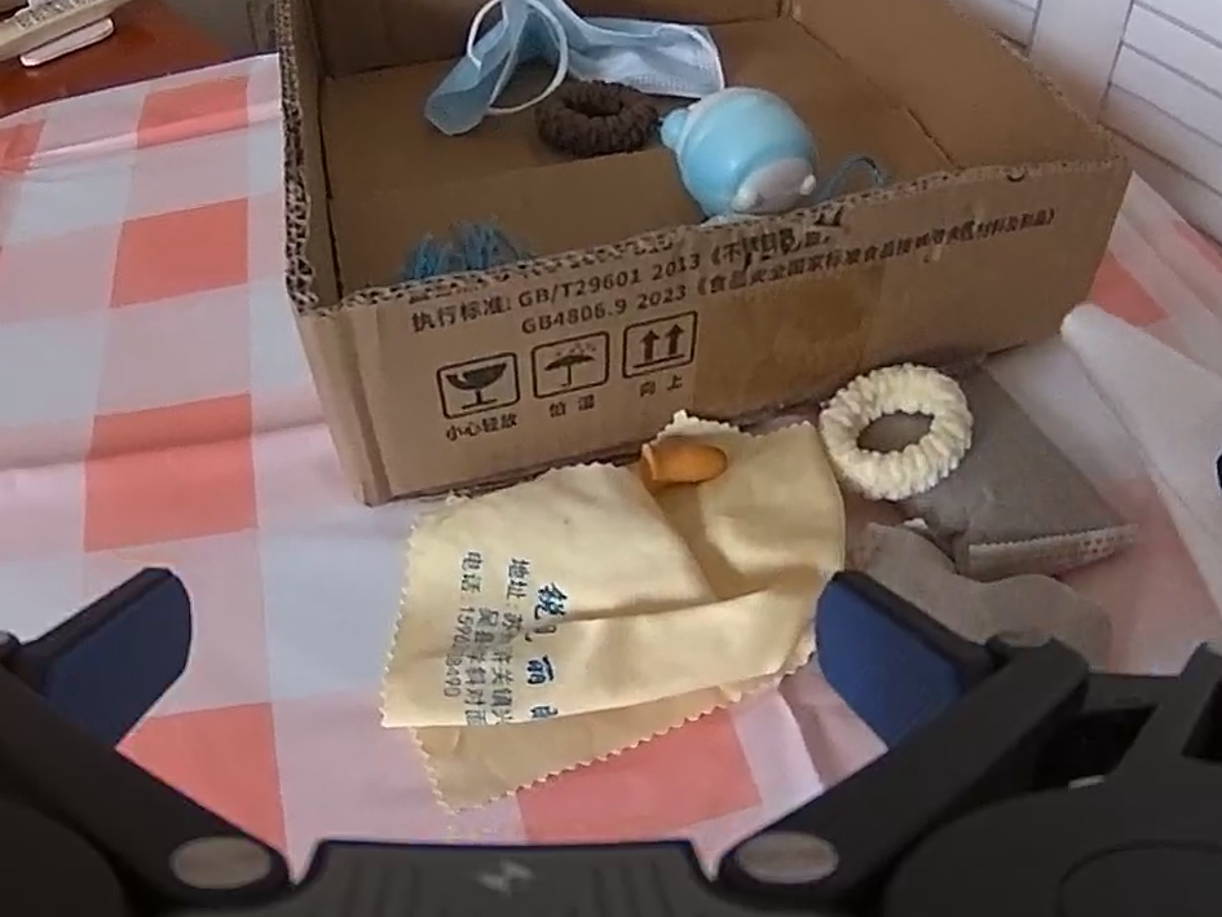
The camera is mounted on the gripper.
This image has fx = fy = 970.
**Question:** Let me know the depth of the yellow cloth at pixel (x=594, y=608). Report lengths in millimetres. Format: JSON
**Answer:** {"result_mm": 241}

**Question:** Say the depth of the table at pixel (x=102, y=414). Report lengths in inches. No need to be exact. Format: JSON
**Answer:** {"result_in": 12}

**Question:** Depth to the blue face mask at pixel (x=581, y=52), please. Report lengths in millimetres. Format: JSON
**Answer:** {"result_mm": 400}

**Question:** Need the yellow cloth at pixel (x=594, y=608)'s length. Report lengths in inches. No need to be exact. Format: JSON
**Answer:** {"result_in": 5}

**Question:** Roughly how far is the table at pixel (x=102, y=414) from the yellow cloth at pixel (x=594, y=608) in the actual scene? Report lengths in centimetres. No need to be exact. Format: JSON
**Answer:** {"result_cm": 17}

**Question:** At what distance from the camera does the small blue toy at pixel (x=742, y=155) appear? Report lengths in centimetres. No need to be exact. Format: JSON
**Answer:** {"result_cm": 30}

